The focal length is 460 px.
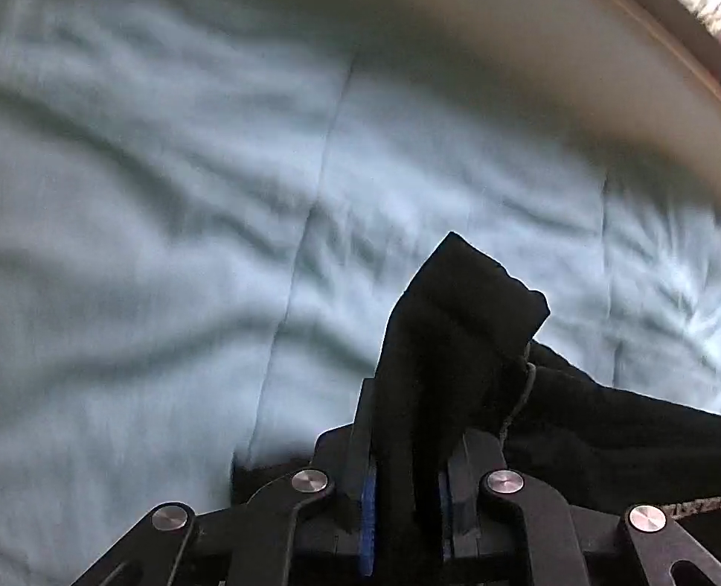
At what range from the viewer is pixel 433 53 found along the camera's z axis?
0.50 m

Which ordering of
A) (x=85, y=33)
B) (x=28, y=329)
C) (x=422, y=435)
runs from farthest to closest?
1. (x=85, y=33)
2. (x=28, y=329)
3. (x=422, y=435)

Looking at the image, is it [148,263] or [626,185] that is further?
[626,185]

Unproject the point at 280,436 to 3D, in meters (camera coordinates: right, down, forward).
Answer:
(-0.049, 0.086, 0.264)

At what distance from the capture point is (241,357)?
0.28 metres

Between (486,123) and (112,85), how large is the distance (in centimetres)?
40.3

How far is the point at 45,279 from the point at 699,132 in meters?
0.84

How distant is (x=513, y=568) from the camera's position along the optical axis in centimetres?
6.2

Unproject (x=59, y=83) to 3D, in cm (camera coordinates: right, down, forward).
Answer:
(-25.1, -16.2, 28.8)

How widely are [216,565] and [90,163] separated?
30.0 centimetres

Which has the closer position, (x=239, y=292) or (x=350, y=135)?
(x=239, y=292)

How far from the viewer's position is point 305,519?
0.07 meters

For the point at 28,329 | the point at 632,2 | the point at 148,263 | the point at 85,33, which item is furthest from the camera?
the point at 632,2

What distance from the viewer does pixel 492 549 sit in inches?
2.61

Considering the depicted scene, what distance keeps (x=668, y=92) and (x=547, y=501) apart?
2.272 ft

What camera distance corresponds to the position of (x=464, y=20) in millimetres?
502

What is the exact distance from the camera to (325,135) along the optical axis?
394 mm

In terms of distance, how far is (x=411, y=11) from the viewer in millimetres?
497

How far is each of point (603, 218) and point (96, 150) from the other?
56.2cm

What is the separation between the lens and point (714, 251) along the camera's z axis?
58.0 cm

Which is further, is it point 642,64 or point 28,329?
point 642,64

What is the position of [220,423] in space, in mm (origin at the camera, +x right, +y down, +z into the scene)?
(-82, 76, 253)

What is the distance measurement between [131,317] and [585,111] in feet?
2.09
